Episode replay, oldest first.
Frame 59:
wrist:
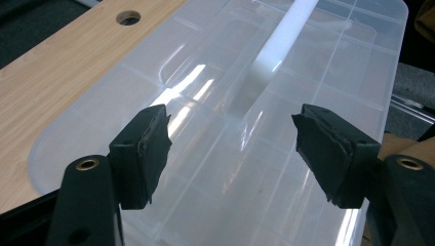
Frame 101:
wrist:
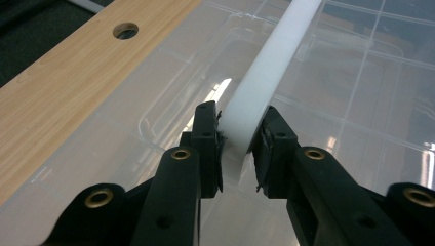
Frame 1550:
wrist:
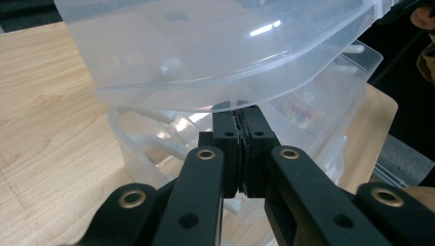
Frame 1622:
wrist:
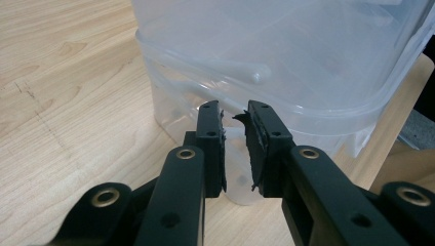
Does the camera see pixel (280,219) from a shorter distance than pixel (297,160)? no
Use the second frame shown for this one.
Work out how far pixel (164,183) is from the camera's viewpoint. Estimated at 2.5 inches.
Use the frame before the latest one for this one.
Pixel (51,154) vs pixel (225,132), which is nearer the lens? Pixel (225,132) sits closer.
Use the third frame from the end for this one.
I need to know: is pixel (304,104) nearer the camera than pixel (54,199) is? no
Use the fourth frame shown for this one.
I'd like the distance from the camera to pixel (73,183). About 9.0 inches.
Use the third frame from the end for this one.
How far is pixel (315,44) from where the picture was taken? 16.1 inches or so.
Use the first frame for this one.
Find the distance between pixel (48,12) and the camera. The depth is 56.1 inches.
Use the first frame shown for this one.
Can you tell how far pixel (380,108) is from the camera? Close to 14.7 inches.
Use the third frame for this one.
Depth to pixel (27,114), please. It's about 11.6 inches away.
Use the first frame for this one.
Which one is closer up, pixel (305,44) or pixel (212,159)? That would be pixel (212,159).
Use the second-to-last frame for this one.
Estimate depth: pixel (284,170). Looks like 2.7 inches.
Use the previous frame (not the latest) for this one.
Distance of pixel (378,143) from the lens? Pixel (378,143) sits about 16.2 inches away.
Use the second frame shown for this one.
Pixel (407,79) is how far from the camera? 14.7 inches.
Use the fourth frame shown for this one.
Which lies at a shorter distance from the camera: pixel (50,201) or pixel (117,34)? The nearer one is pixel (50,201).
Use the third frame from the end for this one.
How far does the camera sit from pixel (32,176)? It's roughly 11.6 inches from the lens.
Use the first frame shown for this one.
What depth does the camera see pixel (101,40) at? That's 16.5 inches.
